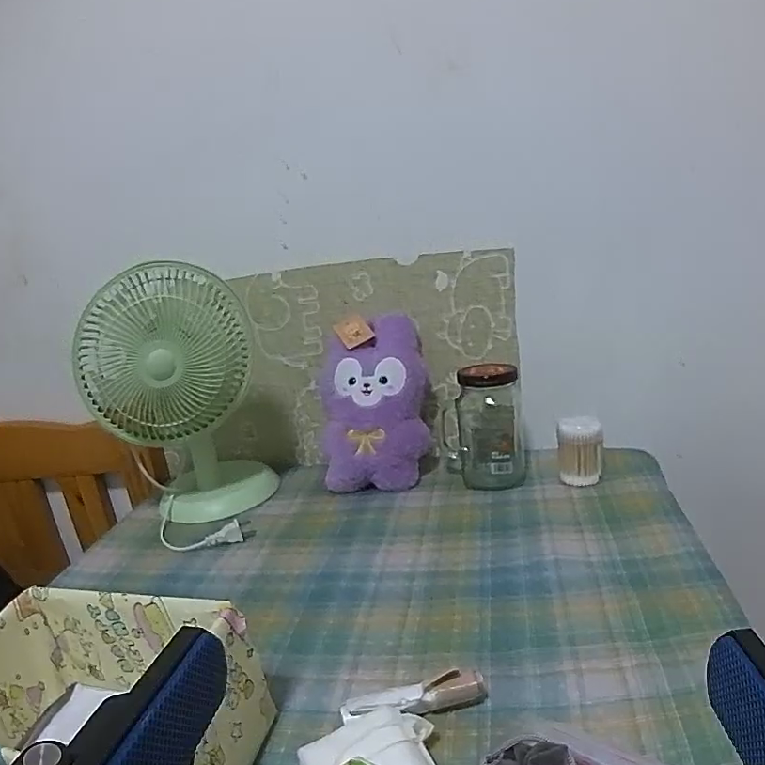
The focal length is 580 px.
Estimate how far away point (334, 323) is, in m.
0.757
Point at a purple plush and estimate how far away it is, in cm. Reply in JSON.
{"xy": [374, 387], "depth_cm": 70.0}
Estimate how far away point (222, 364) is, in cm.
60.8
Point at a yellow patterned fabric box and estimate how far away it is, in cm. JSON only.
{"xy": [50, 642], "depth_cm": 34.7}
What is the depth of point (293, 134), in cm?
65.8
